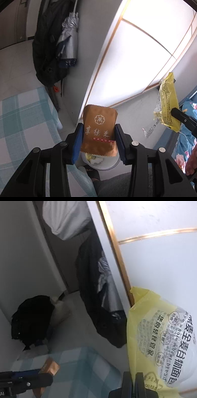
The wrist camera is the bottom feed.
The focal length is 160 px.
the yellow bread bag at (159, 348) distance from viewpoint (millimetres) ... 117
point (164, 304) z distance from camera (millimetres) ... 135
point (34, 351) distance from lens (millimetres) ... 1252
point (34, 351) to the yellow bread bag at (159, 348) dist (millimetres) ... 1356
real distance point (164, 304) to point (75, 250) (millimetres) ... 2573
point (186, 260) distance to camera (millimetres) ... 261
